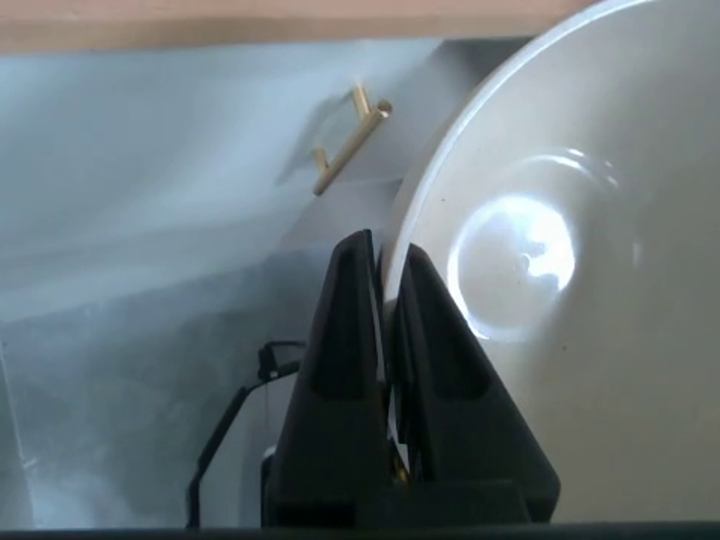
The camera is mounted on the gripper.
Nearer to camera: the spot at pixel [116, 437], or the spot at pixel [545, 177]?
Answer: The spot at pixel [545, 177]
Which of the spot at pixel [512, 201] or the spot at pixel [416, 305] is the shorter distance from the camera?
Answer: The spot at pixel [416, 305]
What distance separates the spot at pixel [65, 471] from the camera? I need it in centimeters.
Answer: 76.0 cm
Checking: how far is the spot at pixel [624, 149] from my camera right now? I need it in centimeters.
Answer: 14.6 cm
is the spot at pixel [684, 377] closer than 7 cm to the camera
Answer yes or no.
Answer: No
